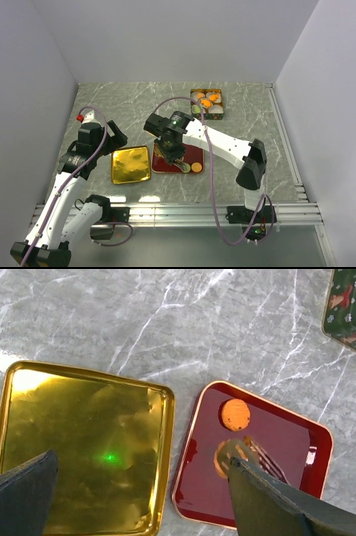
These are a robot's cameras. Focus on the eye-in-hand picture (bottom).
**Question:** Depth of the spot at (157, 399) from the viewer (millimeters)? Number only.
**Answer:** 357

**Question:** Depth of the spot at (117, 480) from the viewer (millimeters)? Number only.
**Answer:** 332

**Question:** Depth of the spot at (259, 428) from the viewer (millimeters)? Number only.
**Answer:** 425

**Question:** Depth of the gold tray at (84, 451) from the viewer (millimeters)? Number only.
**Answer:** 316

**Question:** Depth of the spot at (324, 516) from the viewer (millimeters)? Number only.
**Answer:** 78

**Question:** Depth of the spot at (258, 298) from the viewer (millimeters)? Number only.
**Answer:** 434

